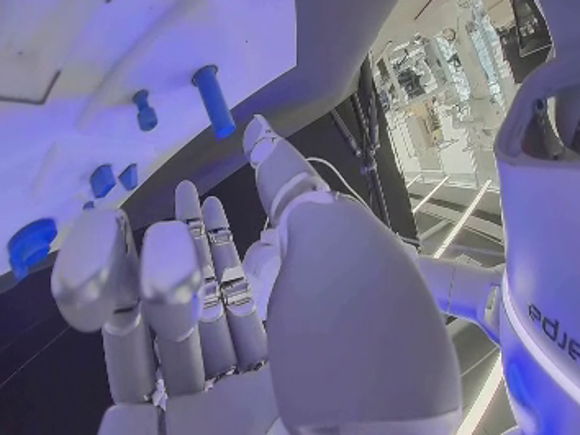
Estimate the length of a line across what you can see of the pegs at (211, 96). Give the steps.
Physical size: about 4.8 cm
Edge pixels: (202, 67), (224, 137)
Size in pixels = sqrt((224 - 202)^2 + (137 - 67)^2) = 73 px
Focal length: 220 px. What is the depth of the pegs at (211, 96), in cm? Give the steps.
Depth = focal length * physical size / size in pixels = 220 * 4.8 / 73 = 14.5 cm
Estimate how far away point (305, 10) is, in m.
0.144
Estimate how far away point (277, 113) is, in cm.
37.6
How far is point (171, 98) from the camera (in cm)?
15.1
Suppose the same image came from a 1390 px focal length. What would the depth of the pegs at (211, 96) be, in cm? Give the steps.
Depth = focal length * physical size / size in pixels = 1390 * 4.8 / 73 = 91.4 cm
